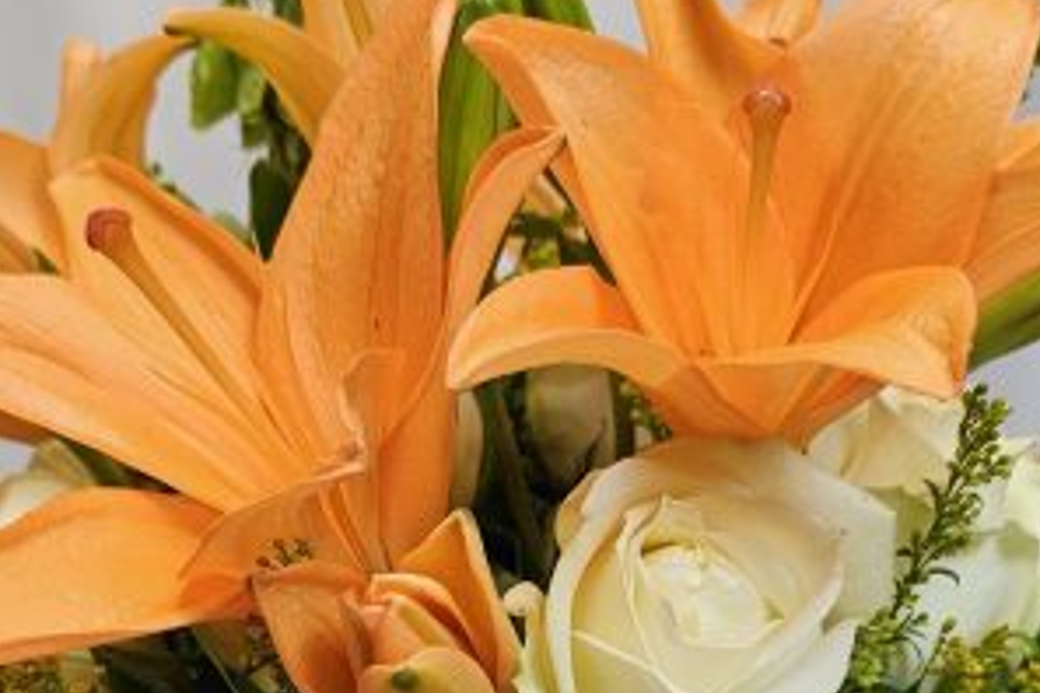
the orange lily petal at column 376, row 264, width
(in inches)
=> 1.4 in
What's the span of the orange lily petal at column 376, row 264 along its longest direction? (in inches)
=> 4.5 in
